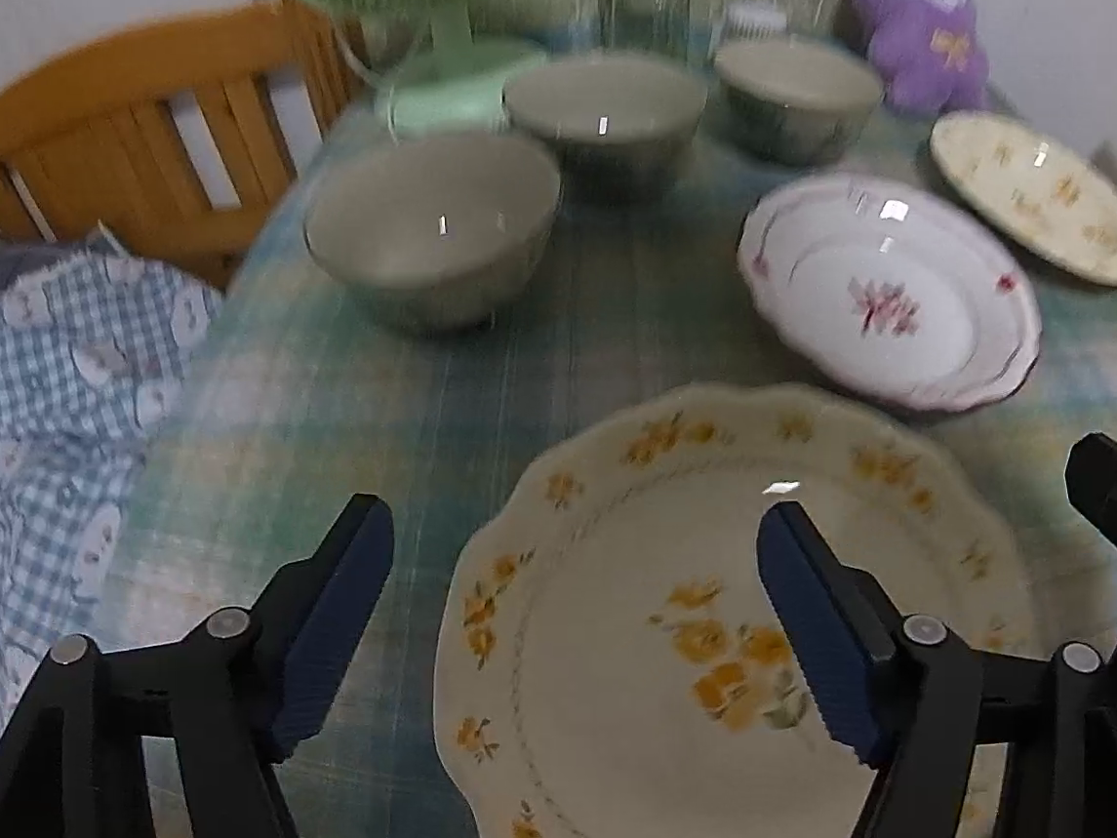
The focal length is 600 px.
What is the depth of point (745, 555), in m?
0.22
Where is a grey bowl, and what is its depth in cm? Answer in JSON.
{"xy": [617, 114], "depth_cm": 38.8}
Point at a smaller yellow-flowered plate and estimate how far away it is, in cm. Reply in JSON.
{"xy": [1023, 180], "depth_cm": 38.5}
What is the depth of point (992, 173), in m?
0.39
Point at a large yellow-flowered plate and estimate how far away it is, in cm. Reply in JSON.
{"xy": [633, 739], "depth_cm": 17.0}
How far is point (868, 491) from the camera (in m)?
0.22
